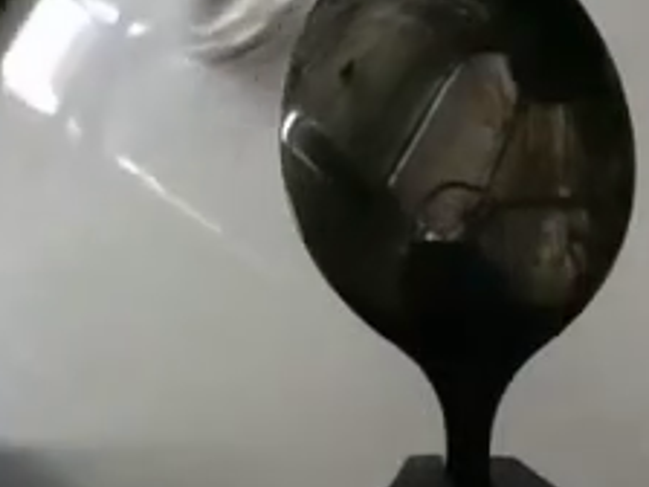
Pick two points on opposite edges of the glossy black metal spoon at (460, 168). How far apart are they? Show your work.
Physical size ≈ 3.6 cm
Opposite edges: (321, 267), (612, 61)
Size in the image = sqrt((612 - 321)^2 + (267 - 61)^2) = 357 px
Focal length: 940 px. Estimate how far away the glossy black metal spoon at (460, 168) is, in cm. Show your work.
Depth = focal length * physical size / size in the image = 940 * 3.6 / 357 = 9.5 cm
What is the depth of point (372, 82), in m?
0.096
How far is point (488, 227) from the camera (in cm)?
9.4
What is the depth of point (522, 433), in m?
0.262
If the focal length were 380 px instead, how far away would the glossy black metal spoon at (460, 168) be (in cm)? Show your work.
Depth = focal length * physical size / size in the image = 380 * 3.6 / 357 = 3.8 cm
